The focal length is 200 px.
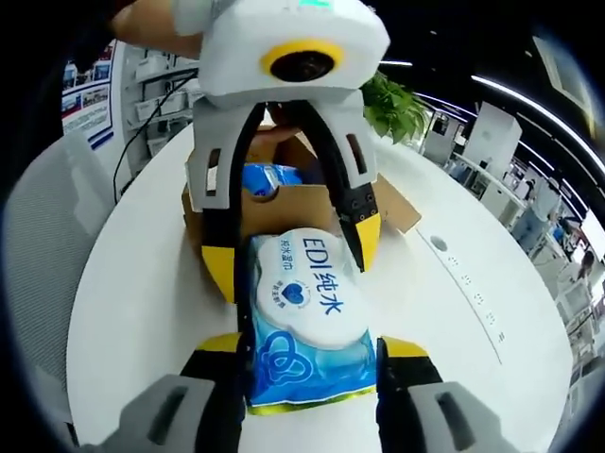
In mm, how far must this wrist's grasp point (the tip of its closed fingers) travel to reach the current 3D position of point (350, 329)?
20

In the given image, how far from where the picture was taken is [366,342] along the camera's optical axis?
0.375ft

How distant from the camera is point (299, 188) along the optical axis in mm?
179

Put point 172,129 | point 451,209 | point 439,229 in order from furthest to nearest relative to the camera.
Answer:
point 172,129 > point 451,209 > point 439,229

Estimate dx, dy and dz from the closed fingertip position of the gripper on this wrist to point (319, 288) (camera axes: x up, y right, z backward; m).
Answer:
(0.026, -0.006, -0.004)

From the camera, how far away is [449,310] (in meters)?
0.21

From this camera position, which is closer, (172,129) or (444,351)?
(444,351)

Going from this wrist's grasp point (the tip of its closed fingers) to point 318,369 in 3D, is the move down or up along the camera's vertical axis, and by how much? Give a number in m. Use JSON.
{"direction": "down", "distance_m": 0.018}

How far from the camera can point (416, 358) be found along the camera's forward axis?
0.07m

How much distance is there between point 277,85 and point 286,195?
0.12 m

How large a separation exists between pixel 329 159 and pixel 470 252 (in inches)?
15.38

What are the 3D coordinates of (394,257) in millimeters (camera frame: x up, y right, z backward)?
(-18, 119, -268)

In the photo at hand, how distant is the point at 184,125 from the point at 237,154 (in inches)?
122.49

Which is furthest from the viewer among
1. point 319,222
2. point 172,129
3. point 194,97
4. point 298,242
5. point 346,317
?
point 172,129

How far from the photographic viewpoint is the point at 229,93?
0.212 ft

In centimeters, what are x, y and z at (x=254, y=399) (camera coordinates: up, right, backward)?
(-10.0, -3.6, -9.6)

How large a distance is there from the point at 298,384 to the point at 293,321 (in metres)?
0.04

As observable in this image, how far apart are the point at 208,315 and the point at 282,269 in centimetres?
9.6

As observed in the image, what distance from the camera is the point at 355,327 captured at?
11.5cm

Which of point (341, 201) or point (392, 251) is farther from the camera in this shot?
point (392, 251)

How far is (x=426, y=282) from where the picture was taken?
242mm

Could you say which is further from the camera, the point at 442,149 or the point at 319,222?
the point at 442,149

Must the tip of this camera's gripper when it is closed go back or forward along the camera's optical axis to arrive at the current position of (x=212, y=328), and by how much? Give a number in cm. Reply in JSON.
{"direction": "forward", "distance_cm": 2.8}

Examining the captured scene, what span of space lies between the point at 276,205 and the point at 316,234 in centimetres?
4.7

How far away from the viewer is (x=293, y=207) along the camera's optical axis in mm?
191

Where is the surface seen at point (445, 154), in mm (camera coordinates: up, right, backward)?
(1617, 2399, -2693)

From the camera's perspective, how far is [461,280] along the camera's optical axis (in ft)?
0.84
